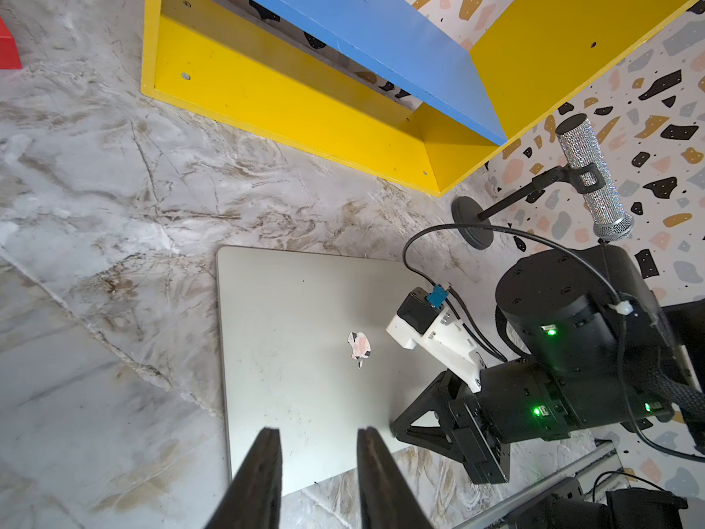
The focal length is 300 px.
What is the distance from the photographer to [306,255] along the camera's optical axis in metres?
0.350

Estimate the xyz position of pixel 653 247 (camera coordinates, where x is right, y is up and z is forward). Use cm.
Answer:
(56.6, 2.9, 62.9)

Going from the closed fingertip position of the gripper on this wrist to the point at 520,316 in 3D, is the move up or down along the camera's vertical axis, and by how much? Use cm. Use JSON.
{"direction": "up", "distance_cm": 2.1}

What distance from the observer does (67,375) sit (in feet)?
0.604

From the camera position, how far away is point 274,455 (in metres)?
0.077

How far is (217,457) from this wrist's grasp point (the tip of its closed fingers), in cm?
18.4

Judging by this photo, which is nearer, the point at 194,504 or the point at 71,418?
the point at 71,418

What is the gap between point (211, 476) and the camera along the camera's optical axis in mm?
213

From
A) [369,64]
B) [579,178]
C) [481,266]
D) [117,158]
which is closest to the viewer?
[117,158]

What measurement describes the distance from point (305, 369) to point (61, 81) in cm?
34.3

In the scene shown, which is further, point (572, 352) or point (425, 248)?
point (425, 248)

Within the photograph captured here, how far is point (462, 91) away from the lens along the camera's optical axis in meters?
0.469

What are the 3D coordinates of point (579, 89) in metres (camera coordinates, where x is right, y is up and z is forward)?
(0.303, 0.221, 0.446)

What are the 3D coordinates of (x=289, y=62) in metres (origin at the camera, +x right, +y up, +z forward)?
(-0.100, 0.291, 0.462)

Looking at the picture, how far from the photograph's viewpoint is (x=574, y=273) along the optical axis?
20.8 cm

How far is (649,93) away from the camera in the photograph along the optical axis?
65.0cm

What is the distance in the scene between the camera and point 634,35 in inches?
15.64

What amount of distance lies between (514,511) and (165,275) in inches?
19.54

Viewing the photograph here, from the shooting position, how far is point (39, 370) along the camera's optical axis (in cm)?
17.6

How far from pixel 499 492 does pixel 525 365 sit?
0.251 m

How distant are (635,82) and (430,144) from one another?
425 mm

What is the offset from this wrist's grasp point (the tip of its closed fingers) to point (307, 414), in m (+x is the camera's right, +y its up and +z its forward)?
(-0.035, -0.081, 0.185)

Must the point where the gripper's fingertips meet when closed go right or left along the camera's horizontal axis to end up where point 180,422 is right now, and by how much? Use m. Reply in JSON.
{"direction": "left", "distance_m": 0.124}

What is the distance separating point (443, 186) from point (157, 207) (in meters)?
0.487

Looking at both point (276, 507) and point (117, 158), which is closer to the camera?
point (276, 507)

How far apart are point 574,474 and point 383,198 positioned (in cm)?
52.0

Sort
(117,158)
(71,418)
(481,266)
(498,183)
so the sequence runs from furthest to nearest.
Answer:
(498,183) > (481,266) > (117,158) > (71,418)
